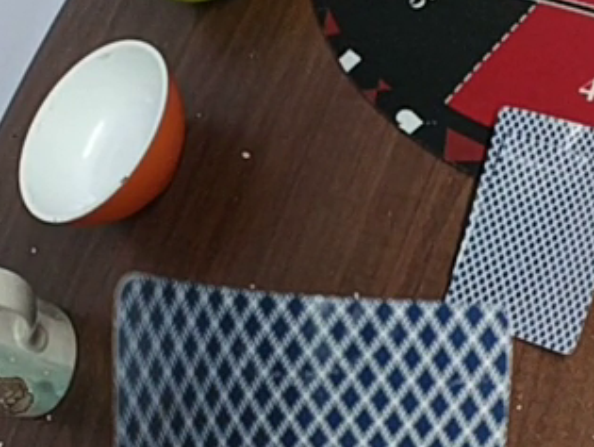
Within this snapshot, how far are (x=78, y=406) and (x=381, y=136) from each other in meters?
0.232

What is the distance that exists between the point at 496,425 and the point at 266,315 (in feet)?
0.109

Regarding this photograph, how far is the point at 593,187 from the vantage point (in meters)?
0.250

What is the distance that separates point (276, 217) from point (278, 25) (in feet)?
0.440

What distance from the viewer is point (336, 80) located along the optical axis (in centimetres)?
34.8

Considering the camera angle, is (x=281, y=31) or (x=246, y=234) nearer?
(x=246, y=234)

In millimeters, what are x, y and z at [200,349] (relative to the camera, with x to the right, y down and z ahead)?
(-12, 16, 80)

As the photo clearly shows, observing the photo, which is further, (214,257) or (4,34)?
(4,34)

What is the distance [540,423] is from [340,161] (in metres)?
0.164

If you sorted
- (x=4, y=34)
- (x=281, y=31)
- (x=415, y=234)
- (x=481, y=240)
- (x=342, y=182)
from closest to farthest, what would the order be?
(x=481, y=240) < (x=415, y=234) < (x=342, y=182) < (x=281, y=31) < (x=4, y=34)

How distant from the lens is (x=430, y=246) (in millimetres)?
284

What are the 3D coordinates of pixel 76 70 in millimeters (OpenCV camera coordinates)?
(-139, -96, 376)

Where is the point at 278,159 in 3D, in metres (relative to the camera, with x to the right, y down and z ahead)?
(-0.010, -0.035, 0.345)

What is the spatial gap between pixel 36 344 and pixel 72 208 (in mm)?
84

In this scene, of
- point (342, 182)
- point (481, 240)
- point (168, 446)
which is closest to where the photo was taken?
point (168, 446)

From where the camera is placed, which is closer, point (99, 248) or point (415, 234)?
point (415, 234)

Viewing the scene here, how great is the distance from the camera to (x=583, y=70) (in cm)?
27.6

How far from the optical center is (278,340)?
0.263 feet

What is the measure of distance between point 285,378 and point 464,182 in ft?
0.742

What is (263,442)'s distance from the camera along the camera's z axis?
78 millimetres

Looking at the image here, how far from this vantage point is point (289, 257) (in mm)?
318

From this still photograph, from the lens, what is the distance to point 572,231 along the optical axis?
9.82 inches

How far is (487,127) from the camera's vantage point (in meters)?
0.290
